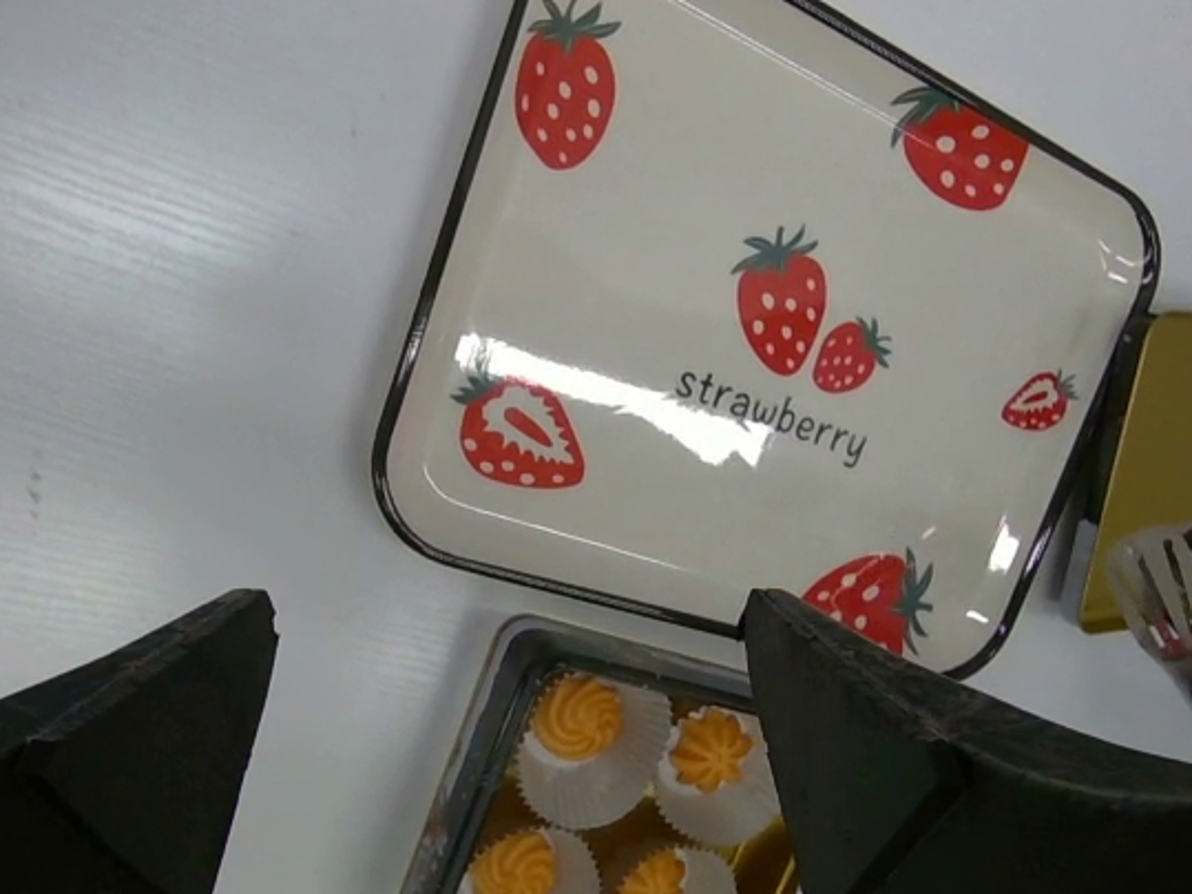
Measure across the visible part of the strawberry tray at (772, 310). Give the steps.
True span ≈ 27.0 cm
Edges: (682, 621), (869, 35)
Apparent span = √((869 - 682)² + (621 - 35)²) = 615 px
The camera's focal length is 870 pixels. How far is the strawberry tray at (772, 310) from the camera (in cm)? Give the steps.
Depth = focal length × true span / apparent span = 870 × 27.0 / 615 = 38.2 cm
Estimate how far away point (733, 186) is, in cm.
36.9
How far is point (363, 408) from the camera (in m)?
0.35
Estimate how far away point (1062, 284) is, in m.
0.43
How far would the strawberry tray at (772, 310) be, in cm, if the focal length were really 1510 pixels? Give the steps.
Depth = focal length × true span / apparent span = 1510 × 27.0 / 615 = 66.3 cm
